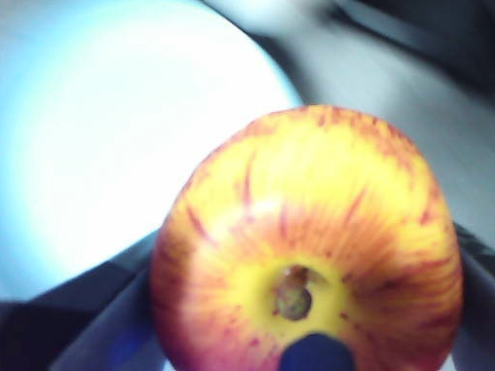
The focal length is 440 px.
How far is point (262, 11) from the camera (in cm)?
25.5
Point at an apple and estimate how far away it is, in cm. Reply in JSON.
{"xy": [312, 227], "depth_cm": 7.3}
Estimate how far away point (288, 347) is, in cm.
7.7
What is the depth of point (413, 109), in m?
0.245
